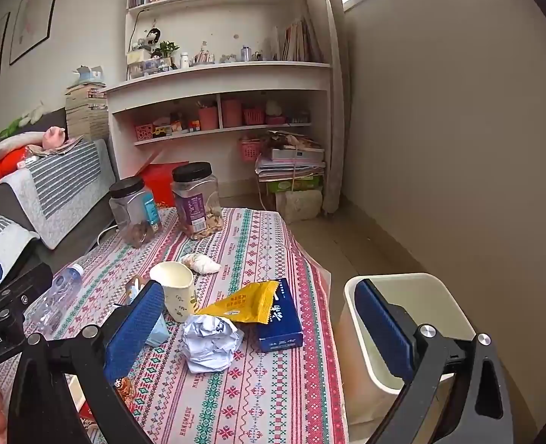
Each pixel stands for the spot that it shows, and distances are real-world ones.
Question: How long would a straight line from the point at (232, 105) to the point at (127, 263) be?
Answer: Approx. 96.9 cm.

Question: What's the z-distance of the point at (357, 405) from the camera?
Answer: Approx. 24.5 cm.

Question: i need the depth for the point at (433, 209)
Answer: Approx. 60.8 cm.

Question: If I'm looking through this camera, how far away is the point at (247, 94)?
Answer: Approx. 118.0 cm.

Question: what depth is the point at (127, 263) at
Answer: Approx. 45.7 cm.

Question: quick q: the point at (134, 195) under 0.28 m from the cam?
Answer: No.

